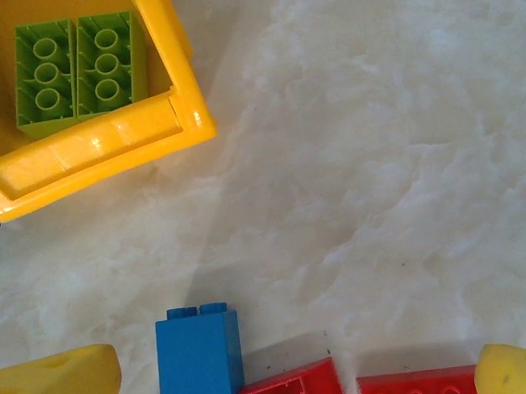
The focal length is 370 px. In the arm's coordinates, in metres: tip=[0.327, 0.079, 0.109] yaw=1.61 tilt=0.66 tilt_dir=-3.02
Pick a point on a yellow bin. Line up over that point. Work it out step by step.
Yellow bin: pixel (103, 139)
Spot straight below the gripper: (309, 332)
Offset right in the image ≈ -0.097 m
Offset up in the image ≈ 0.093 m
Image right, in the arm's axes = (cos(yaw), sin(yaw)) = (cos(1.61), sin(1.61)) = (-0.039, 0.999)
Image up, in the arm's axes = (-sin(yaw), cos(yaw)) = (-0.999, -0.039)
Move = offset right × image right + offset up × image up = -0.097 × (-0.039, 0.999) + 0.093 × (-0.999, -0.039) = (-0.089, -0.101) m
New position = tip + move = (0.327, 0.079) + (-0.089, -0.101) = (0.238, -0.022) m
Distance to move = √((-0.089)² + (-0.101)²) = 0.135 m
Lined up already (within 0.02 m)? 0.135 ≥ 0.02, so no
